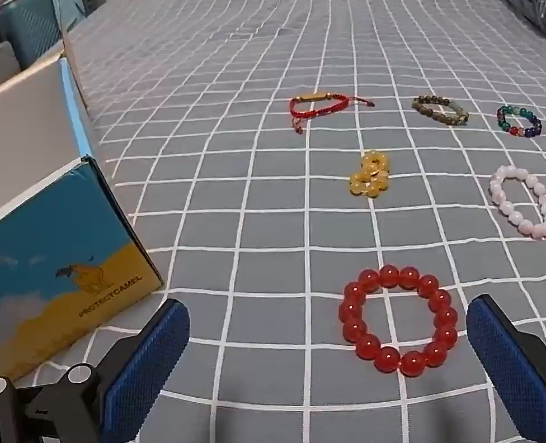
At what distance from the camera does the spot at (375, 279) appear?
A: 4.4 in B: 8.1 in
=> B
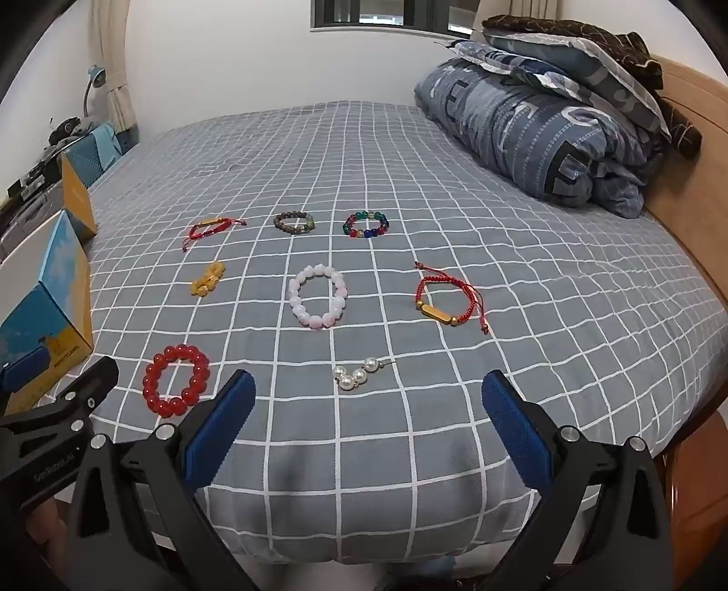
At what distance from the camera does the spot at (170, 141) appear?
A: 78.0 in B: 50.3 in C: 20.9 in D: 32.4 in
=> D
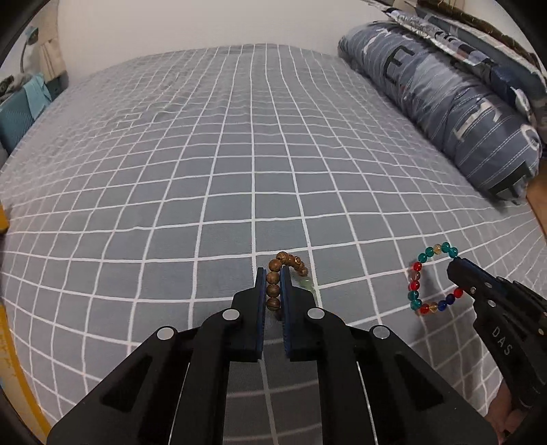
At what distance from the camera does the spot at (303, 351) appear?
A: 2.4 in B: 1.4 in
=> A
